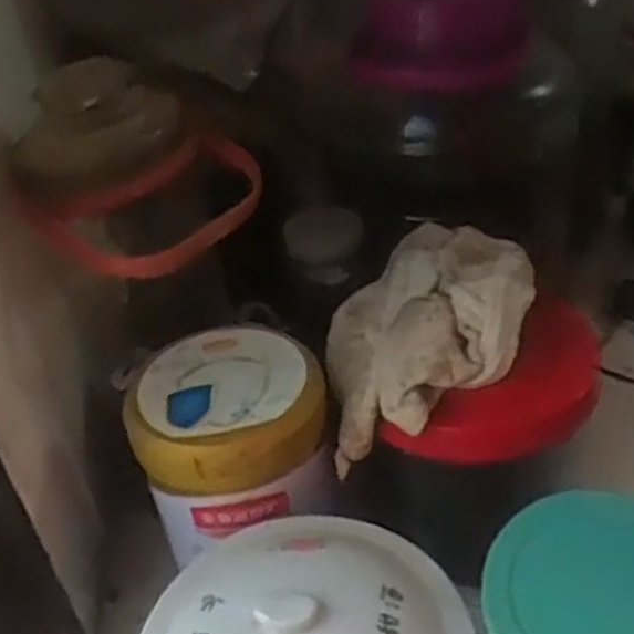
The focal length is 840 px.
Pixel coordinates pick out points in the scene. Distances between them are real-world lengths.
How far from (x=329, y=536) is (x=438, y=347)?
0.132m

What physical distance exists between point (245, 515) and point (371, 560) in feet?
0.328

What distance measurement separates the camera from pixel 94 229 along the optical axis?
0.557 meters

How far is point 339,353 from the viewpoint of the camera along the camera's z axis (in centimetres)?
58.0

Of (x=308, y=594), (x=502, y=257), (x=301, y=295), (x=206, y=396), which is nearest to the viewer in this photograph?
(x=308, y=594)

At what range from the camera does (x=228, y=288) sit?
66.4cm

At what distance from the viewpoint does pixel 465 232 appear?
0.595 m

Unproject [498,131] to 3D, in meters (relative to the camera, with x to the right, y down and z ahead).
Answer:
(0.134, -0.137, 0.616)

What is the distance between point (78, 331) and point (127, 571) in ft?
0.615

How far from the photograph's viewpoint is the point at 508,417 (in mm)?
519

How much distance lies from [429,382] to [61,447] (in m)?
0.276

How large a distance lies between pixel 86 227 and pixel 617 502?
0.367 meters

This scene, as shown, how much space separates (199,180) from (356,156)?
0.455 ft

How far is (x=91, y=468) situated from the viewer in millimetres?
657

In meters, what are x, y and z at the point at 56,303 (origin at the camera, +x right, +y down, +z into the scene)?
(-0.186, -0.010, 0.601)

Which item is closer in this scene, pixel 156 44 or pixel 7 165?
pixel 7 165

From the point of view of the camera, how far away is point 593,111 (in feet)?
2.740

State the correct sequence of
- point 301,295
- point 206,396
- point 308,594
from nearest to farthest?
point 308,594, point 206,396, point 301,295

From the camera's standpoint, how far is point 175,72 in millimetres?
687

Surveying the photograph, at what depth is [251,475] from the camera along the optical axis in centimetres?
50.6

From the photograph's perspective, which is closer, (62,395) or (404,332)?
(404,332)

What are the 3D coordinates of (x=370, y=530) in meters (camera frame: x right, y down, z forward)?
(0.031, 0.123, 0.485)
